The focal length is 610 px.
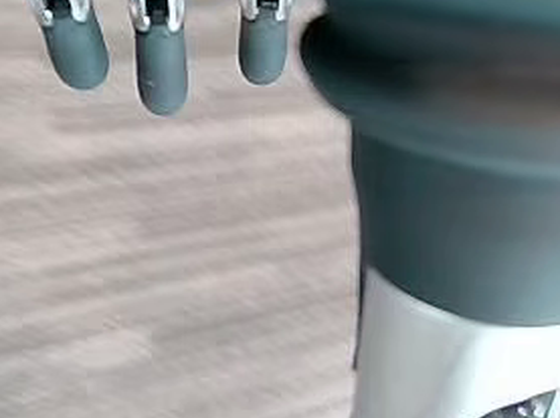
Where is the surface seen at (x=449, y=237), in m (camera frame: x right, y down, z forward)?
(0.017, 0.003, 0.065)

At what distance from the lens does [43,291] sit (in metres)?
0.61

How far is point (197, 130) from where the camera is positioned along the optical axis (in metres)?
0.68

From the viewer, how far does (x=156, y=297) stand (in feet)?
2.17

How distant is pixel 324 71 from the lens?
0.209ft

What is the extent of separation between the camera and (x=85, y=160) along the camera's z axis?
62.6 centimetres

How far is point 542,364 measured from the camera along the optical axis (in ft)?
0.24

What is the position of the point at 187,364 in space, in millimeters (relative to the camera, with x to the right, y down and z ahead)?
(-106, 175, 680)

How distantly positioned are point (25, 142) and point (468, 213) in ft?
1.99

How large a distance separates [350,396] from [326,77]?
755 mm

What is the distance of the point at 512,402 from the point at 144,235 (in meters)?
0.60

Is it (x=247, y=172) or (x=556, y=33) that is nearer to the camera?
(x=556, y=33)

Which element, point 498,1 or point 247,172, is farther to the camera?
point 247,172

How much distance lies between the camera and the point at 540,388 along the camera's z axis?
0.253 feet

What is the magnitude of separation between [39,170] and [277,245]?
0.28 m

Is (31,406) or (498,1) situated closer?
(498,1)

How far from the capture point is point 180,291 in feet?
2.21

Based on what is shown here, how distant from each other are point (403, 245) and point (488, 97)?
0.062 feet

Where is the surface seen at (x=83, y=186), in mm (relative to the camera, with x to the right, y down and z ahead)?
(-204, -24, 625)

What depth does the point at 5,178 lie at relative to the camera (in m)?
0.59

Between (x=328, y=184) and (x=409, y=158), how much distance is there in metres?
0.69
